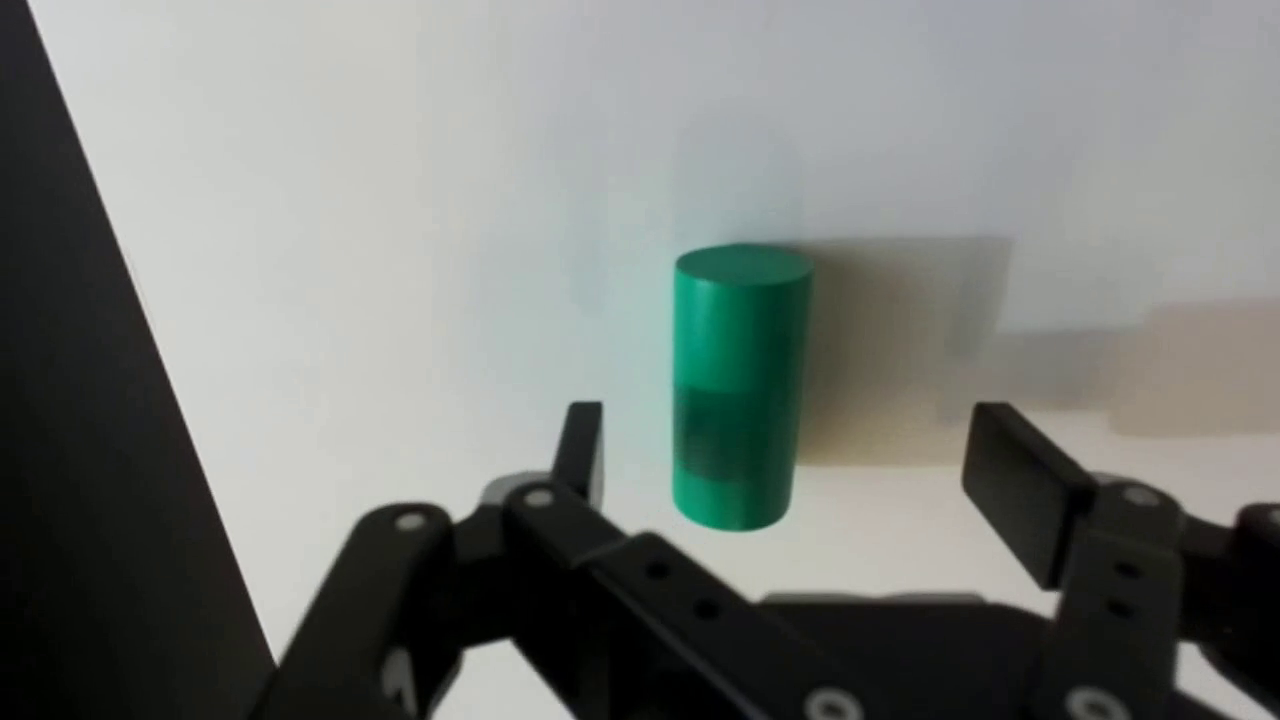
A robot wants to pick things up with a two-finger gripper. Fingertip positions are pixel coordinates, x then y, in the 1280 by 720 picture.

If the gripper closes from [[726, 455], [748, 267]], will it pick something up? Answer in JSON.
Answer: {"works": false, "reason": "too_narrow"}

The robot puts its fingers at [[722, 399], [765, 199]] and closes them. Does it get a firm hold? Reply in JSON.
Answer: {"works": false, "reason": "finger_hits_object"}

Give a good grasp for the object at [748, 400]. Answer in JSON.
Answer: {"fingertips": [[630, 363], [845, 372]]}

